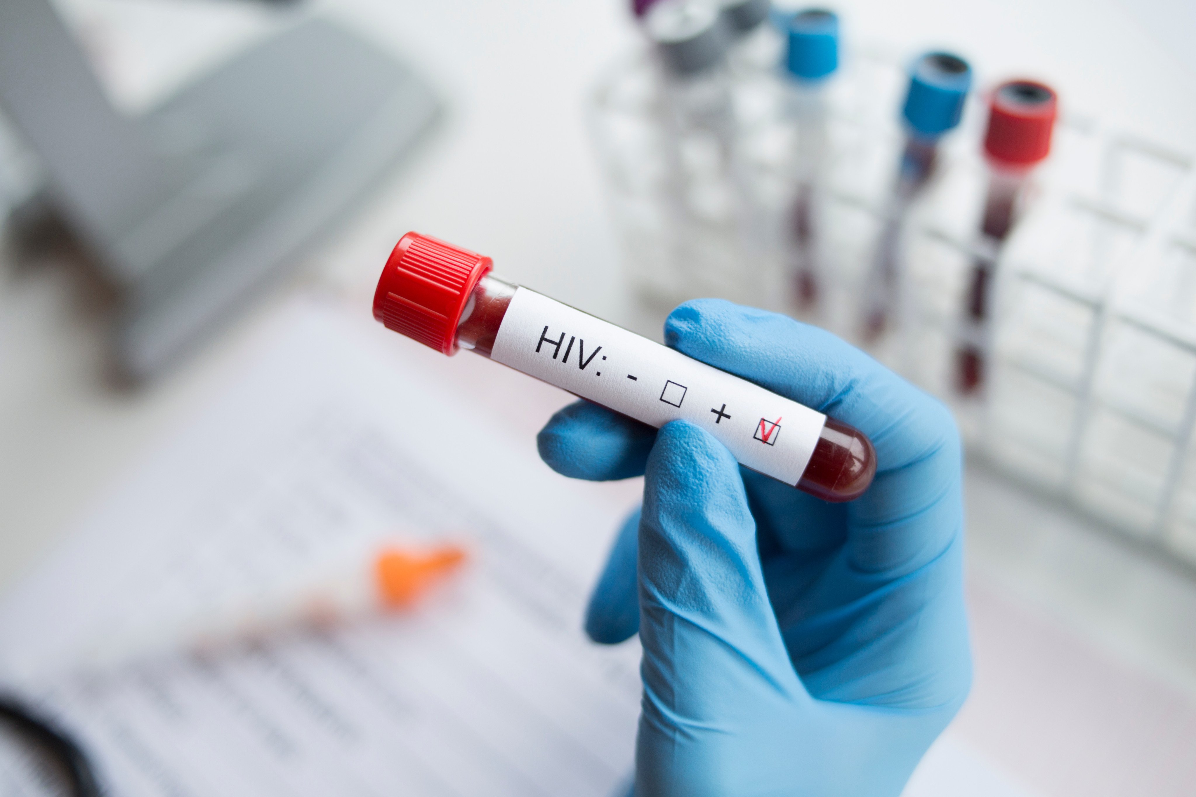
* **longest extent of the white paper label:** 60 mm.
* **object width the test tube at 614,366:** 13 mm.
* **the blue capped test tube at 810,140 length:** 72 mm.
* **the red screw cap at 427,289 measured width:** 18 mm.
* **deeper of the test tube at 614,366 and the blue capped test tube at 810,140:** The blue capped test tube.
